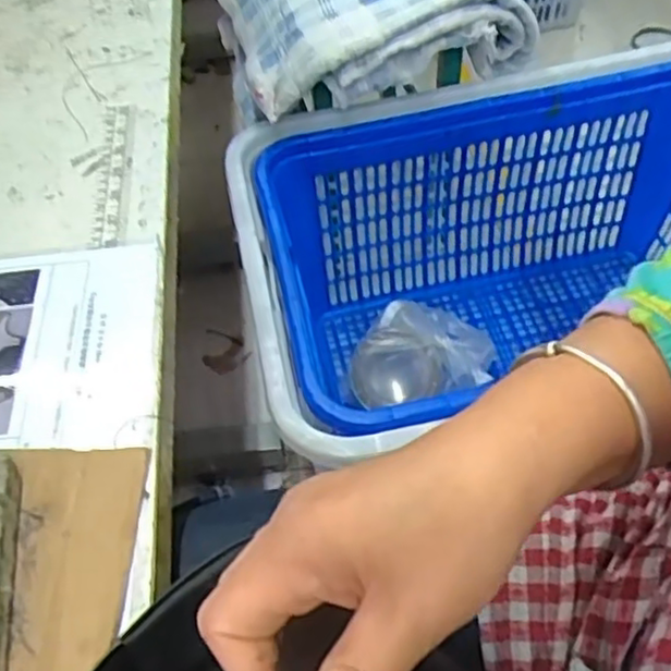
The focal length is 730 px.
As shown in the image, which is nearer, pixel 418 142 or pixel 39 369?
pixel 39 369

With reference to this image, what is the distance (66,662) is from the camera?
33.1 cm

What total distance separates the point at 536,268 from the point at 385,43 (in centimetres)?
57.7

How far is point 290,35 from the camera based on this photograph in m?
1.017

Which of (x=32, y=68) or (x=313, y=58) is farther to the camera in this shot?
(x=313, y=58)

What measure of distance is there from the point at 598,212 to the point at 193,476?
85.6 cm

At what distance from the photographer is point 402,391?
118.0cm

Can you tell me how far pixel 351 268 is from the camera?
1312 mm

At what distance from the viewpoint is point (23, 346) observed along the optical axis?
0.436 metres

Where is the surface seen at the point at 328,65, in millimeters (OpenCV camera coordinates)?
(-10, -380, 997)

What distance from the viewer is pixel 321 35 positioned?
0.999 m

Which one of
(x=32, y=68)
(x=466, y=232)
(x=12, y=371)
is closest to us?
(x=12, y=371)

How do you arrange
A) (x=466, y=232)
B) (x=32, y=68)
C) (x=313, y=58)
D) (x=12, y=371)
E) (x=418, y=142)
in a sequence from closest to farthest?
(x=12, y=371) → (x=32, y=68) → (x=313, y=58) → (x=418, y=142) → (x=466, y=232)

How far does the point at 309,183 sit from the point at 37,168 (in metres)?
0.652

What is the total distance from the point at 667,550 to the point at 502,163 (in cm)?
95.9

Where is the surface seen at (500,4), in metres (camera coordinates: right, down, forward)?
(0.242, -0.484, 1.041)

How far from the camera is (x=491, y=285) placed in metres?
1.383

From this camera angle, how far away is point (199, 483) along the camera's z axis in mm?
1182

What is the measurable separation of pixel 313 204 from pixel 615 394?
94.9 cm

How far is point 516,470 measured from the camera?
0.255 metres

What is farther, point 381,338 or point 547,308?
point 547,308

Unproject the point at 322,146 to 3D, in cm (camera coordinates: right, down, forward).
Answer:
(-1.9, -29.1, 109.8)

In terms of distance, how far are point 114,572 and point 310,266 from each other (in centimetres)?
96.5
